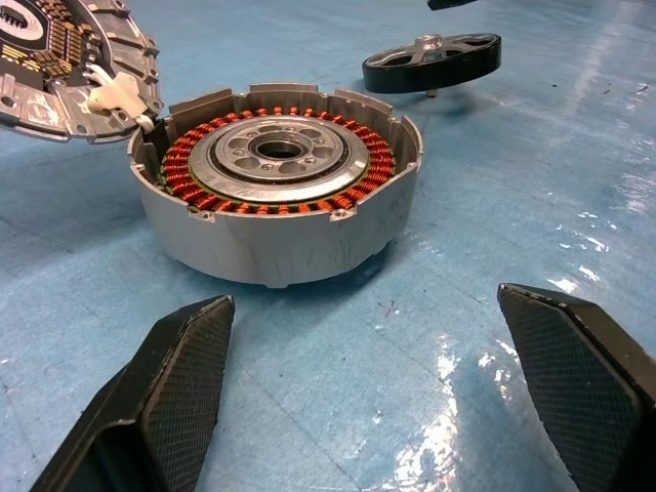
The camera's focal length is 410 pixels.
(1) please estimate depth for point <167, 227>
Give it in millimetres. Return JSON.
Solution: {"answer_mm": 116}
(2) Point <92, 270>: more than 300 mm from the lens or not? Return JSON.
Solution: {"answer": false}
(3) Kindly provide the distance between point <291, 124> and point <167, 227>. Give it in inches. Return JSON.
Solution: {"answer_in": 2.5}
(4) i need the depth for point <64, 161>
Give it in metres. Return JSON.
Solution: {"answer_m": 0.178}
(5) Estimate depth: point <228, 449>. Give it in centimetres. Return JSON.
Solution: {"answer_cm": 9.2}
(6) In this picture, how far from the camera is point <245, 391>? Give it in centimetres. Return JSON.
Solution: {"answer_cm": 10.3}
